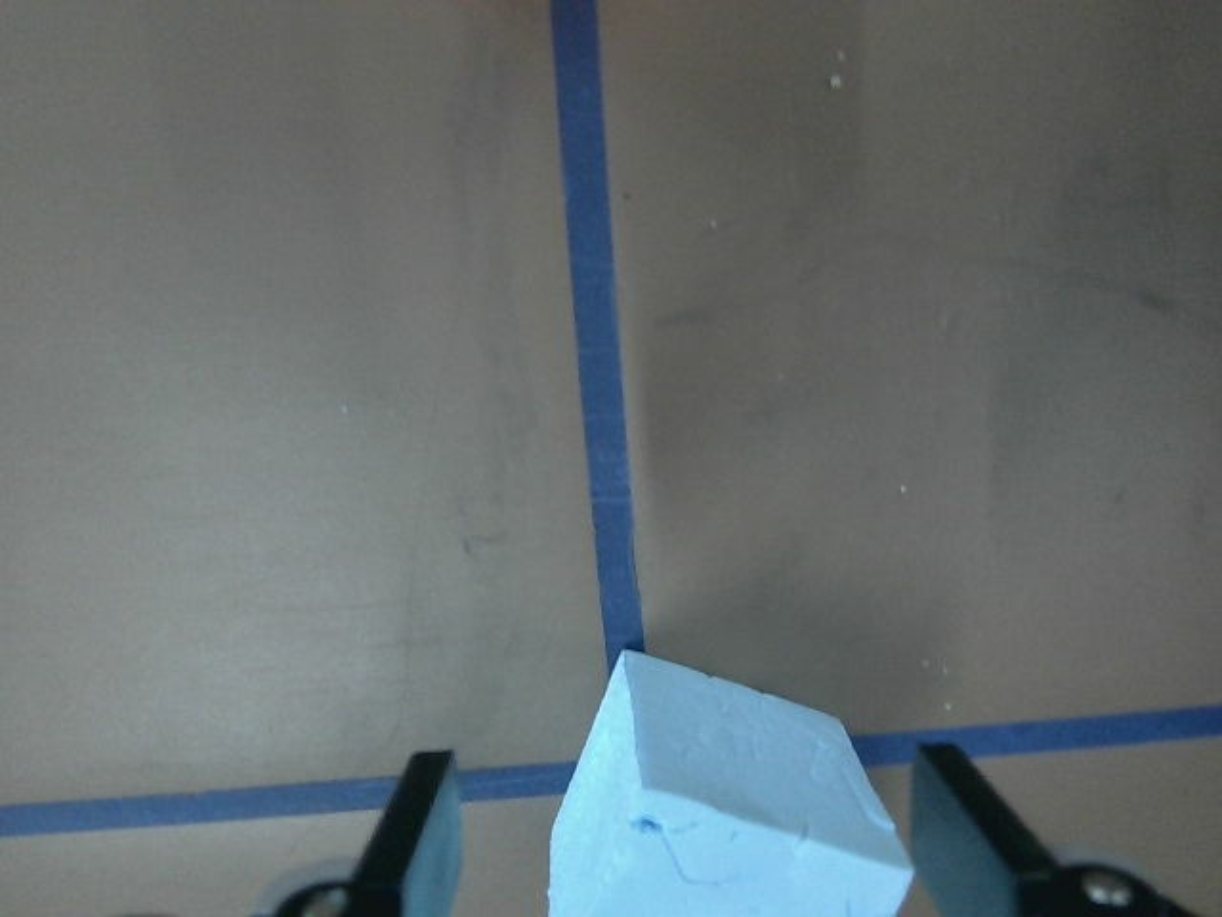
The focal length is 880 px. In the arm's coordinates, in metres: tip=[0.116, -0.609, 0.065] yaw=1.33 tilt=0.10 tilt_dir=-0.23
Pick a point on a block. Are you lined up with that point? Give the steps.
Block: pixel (724, 812)
Where the gripper would land: (662, 635)
Error right in the picture ≈ 0.009 m
Error up in the picture ≈ -0.013 m
Picture right, in the arm's axes = (cos(yaw), sin(yaw)) = (cos(1.33), sin(1.33)) = (0.238, 0.971)
Picture up, in the arm's axes = (-sin(yaw), cos(yaw)) = (-0.971, 0.238)
Move = error right × picture right + error up × picture up = 0.009 × (0.238, 0.971) + (-0.013) × (-0.971, 0.238) = (0.015, 0.006) m
Target = tip + move = (0.116, -0.609) + (0.015, 0.006) = (0.131, -0.603) m
Length of the move = √(0.015² + 0.006²) = 0.016 m
Lined up (within 0.02 m)? 0.016 < 0.02, so yes
